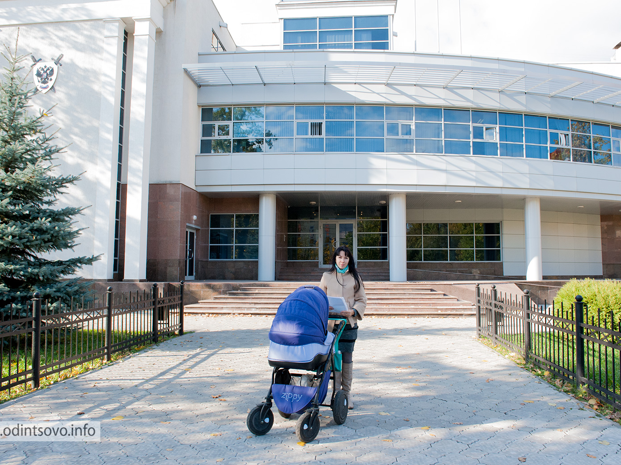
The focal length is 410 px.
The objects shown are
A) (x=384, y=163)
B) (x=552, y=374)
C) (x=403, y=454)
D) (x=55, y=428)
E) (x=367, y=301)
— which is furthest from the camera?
(x=384, y=163)

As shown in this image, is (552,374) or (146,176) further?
(146,176)

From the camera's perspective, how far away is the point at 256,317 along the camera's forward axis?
12833 mm

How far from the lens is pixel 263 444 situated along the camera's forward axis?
3.73 metres

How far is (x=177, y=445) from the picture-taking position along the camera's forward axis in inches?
148

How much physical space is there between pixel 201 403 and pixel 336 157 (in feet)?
47.3

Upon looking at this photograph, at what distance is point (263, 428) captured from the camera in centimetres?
388

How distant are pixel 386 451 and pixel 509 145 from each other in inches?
719

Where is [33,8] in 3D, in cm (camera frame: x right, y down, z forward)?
(-1089, -881, 1642)

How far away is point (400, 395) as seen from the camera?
512 cm

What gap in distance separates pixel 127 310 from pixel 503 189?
16451 mm

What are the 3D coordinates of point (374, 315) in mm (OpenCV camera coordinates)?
(2020, 2607, 12724)

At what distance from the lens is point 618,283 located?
27.6ft

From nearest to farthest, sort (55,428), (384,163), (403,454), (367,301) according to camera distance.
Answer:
1. (403,454)
2. (55,428)
3. (367,301)
4. (384,163)

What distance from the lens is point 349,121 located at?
18.3 m

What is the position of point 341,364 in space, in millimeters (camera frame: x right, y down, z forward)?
(345, 1442, 4465)

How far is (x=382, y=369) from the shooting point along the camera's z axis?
6.38 meters

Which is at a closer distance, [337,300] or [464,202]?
[337,300]

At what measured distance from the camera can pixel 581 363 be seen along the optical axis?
5.10 meters

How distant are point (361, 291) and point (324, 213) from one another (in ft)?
60.3

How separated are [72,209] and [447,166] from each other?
47.8ft

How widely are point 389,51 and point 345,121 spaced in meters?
3.72

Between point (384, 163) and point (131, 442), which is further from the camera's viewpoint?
point (384, 163)
